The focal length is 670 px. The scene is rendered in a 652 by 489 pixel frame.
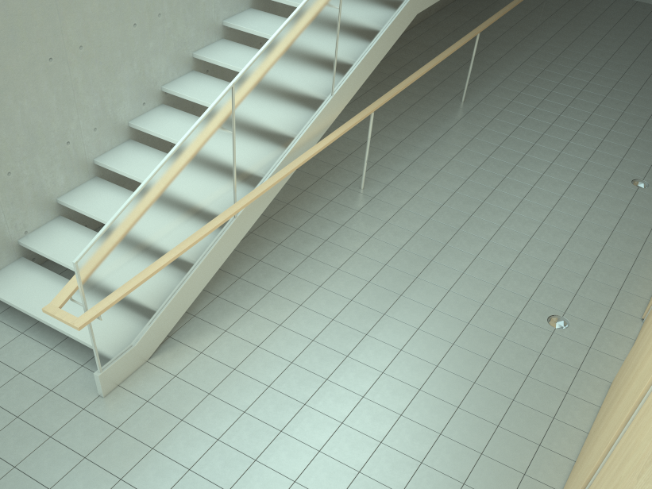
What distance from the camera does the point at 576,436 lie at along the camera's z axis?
4.87 meters

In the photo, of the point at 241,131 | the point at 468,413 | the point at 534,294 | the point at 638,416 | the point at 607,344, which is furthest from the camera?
the point at 534,294

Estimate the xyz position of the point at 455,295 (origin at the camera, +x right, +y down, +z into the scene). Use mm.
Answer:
(1153, 459, 6161)

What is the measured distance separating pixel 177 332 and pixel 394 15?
145 inches

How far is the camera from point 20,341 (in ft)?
17.1

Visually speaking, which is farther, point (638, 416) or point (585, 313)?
point (585, 313)

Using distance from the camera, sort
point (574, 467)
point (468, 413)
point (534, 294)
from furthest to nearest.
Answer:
point (534, 294)
point (468, 413)
point (574, 467)

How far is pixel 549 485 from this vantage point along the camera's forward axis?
14.6 ft

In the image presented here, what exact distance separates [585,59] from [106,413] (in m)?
9.16

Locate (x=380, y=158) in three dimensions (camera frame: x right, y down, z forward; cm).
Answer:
(60, -91, 815)

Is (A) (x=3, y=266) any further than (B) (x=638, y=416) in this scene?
Yes

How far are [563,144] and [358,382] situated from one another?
4.95 meters

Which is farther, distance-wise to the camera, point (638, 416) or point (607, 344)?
point (607, 344)

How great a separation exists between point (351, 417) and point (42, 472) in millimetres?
2186

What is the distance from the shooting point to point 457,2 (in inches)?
502

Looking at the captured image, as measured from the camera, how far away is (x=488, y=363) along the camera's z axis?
5447 millimetres

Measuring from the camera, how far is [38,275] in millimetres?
5653

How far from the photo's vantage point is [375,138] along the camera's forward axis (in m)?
8.53

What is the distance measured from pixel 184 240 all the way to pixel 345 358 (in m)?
1.53

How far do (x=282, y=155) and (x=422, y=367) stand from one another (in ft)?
7.07

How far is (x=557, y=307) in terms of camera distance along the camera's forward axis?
6135 mm

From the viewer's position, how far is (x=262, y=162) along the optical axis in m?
5.81

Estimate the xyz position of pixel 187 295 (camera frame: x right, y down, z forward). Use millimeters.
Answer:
(-1092, 396, 5392)
